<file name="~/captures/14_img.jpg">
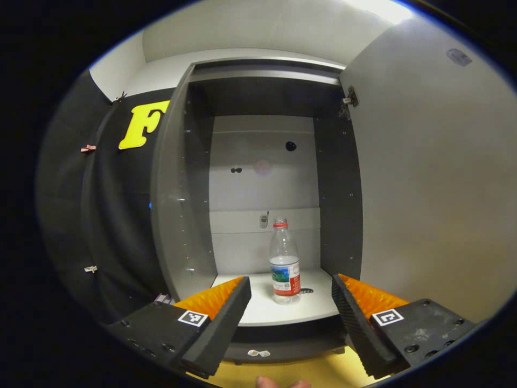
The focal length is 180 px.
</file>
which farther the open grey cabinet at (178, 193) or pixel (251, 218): Pixel (251, 218)
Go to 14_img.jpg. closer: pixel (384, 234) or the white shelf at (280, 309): Pixel (384, 234)
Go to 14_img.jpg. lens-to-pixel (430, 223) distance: 0.124 meters
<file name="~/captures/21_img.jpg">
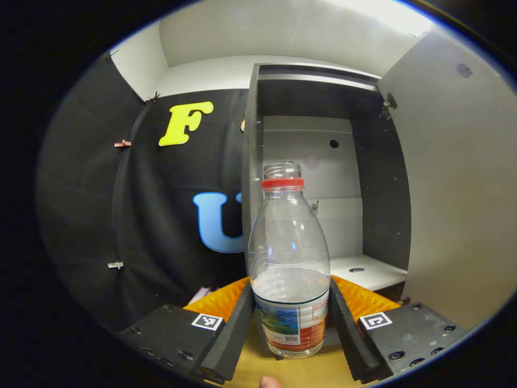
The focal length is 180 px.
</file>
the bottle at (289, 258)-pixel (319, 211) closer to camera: The bottle at (289, 258)
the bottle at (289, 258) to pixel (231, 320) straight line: 0.056 meters
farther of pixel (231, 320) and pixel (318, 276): Pixel (318, 276)
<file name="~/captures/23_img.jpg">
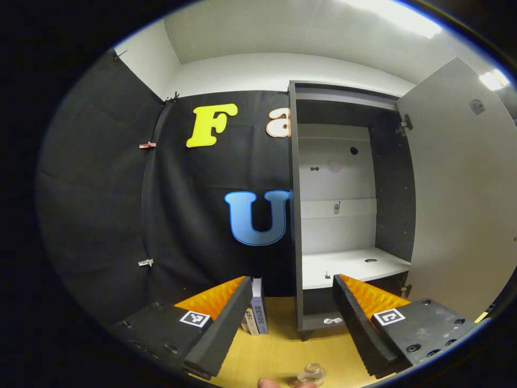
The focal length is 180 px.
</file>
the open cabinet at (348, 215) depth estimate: 0.636 meters
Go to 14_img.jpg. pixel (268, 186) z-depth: 0.554 meters
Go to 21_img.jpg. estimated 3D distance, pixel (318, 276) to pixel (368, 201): 0.533 meters
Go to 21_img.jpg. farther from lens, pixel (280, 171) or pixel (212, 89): Pixel (212, 89)
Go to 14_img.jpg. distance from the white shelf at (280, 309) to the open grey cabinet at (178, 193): 0.356 meters
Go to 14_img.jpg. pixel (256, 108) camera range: 0.516 meters
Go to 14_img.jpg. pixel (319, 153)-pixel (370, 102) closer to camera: Pixel (370, 102)
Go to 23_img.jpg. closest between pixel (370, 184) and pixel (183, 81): Pixel (370, 184)
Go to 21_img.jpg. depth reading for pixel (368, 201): 0.502 meters
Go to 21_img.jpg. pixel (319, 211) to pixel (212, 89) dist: 1.057 meters
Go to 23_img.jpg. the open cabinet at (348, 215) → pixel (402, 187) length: 0.272 meters
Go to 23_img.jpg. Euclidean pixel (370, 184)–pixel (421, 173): 0.319 meters
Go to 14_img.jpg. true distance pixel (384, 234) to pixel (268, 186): 0.391 meters
